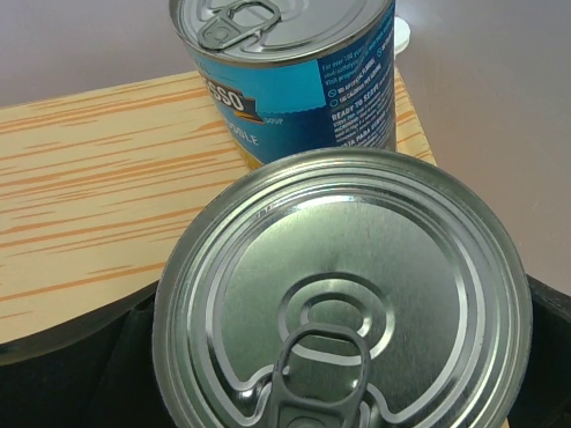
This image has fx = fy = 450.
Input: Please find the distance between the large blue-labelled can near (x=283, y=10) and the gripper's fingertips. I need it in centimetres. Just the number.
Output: 9.7
